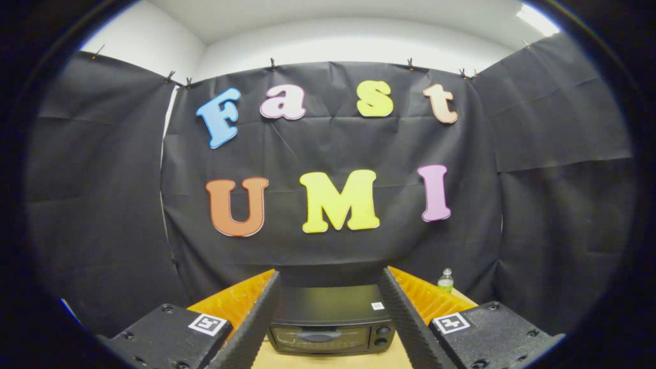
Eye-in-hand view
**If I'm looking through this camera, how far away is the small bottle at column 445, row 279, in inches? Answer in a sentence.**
In camera coordinates, the small bottle at column 445, row 279 has a depth of 23.0 inches.

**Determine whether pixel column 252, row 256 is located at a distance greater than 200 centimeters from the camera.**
Nope

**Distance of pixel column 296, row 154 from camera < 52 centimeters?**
Nope

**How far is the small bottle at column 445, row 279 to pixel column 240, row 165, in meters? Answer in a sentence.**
Taking depth into account, the small bottle at column 445, row 279 and pixel column 240, row 165 are 1.038 meters apart.

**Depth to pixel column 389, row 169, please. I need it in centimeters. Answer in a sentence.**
Measured from the camera, pixel column 389, row 169 is 93.1 centimeters away.

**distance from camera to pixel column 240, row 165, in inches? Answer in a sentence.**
The estimated depth of pixel column 240, row 165 from the camera is 35.8 inches.

